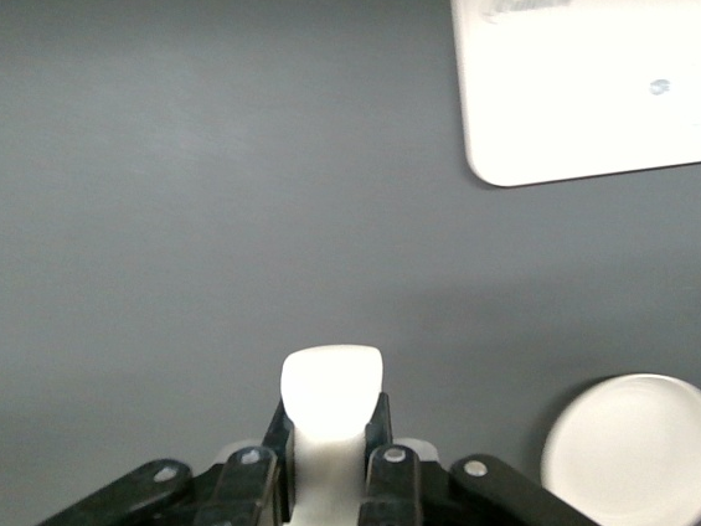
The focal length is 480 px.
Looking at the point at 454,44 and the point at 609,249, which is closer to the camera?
the point at 454,44

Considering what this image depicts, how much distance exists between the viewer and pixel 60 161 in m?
0.466

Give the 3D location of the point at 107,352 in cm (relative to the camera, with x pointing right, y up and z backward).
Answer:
(-24.6, -9.1, -49.3)

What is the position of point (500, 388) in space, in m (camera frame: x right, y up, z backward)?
(0.161, -0.135, -0.509)

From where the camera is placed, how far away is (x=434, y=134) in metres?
0.471

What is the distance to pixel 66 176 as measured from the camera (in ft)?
1.536

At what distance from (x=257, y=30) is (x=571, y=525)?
18.57 inches

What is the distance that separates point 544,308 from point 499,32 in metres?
0.281

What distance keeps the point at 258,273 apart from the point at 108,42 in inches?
10.13

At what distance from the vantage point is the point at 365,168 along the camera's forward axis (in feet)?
1.555

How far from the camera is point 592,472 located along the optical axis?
51.4 cm

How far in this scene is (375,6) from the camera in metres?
0.454

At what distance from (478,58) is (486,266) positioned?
205 millimetres

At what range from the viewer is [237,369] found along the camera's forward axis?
0.498 metres

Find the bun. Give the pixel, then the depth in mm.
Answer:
(331, 385), 138 mm

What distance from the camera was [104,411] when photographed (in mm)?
501

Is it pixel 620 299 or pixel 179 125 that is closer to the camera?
pixel 179 125
